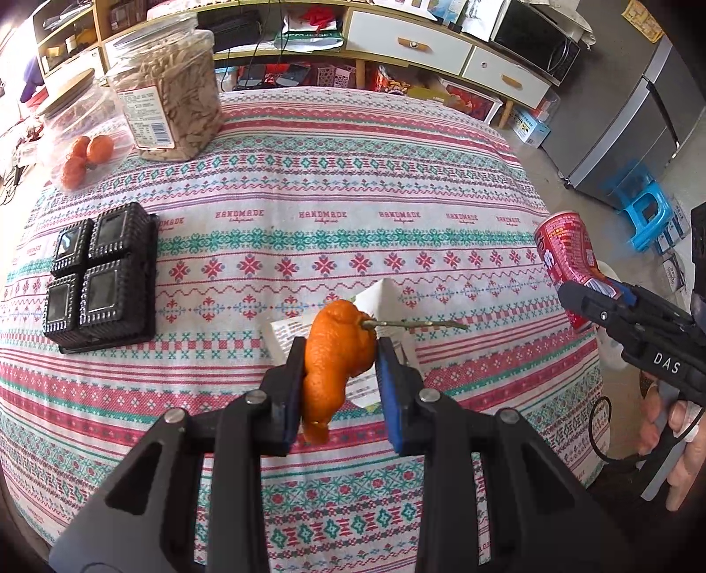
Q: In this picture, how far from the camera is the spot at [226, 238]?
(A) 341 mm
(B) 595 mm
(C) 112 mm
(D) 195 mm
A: (D) 195 mm
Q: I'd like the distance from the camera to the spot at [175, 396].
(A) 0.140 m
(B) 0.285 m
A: (A) 0.140 m
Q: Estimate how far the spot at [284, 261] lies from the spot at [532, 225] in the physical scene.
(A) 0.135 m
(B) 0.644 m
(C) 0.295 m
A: (C) 0.295 m
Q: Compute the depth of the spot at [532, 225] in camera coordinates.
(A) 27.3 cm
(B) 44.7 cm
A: (A) 27.3 cm
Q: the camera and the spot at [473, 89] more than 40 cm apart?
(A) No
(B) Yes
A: (B) Yes
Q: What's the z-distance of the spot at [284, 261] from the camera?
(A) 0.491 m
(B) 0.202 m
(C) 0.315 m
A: (B) 0.202 m
